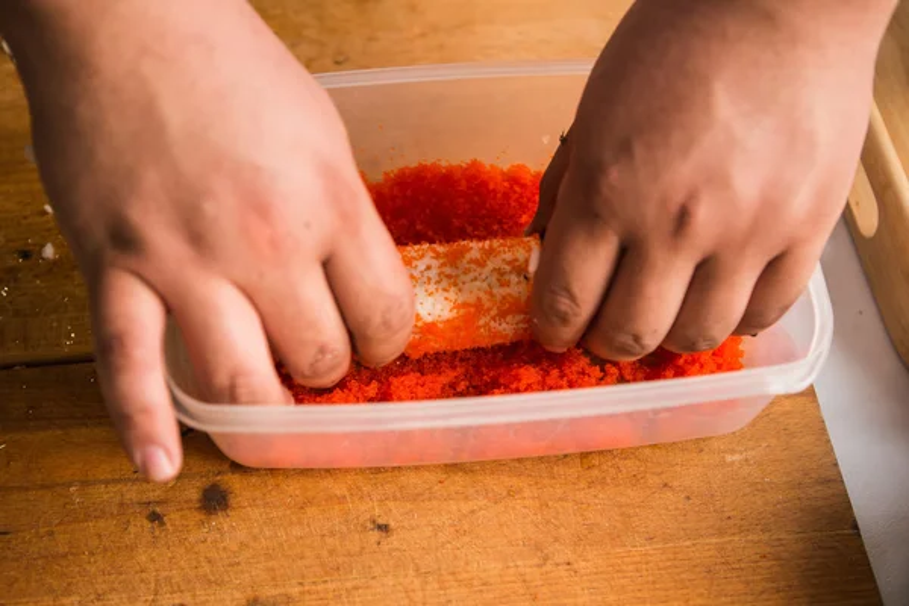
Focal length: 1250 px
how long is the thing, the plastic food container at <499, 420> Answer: 226 mm.
